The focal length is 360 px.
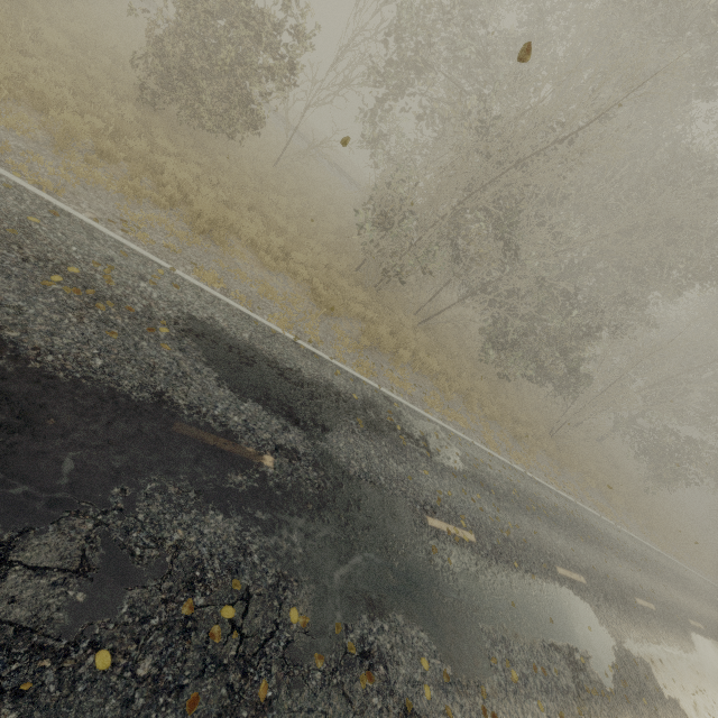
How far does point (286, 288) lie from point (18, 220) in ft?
18.9

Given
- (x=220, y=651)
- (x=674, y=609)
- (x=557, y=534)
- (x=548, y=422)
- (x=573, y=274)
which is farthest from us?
(x=548, y=422)

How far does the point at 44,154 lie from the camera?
7047 mm

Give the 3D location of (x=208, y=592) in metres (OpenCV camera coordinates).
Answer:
(-1.58, 2.45, 3.76)

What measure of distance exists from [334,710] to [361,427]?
4.45 meters

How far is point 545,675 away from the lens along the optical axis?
6.39 meters

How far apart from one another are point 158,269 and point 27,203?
6.52 feet

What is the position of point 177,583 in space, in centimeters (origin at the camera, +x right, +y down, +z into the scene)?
(-184, 228, 364)

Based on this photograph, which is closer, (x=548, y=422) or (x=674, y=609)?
(x=674, y=609)

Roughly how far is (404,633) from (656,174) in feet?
56.3

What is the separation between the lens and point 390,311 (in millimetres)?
15055

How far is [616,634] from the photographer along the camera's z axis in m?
9.16

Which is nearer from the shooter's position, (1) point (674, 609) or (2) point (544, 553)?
(2) point (544, 553)

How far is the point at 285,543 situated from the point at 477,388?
12597 mm

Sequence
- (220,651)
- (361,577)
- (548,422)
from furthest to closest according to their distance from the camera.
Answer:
(548,422) > (361,577) > (220,651)

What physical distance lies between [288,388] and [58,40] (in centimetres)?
1202

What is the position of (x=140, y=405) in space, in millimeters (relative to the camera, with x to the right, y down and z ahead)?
(-2797, 597, 4602)

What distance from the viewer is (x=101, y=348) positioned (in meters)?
4.77

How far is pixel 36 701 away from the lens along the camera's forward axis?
2.62m

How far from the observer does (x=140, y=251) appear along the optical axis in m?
6.79

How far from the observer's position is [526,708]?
5.66m

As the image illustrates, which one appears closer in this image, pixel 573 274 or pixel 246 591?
pixel 246 591

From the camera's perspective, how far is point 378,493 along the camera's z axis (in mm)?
6582
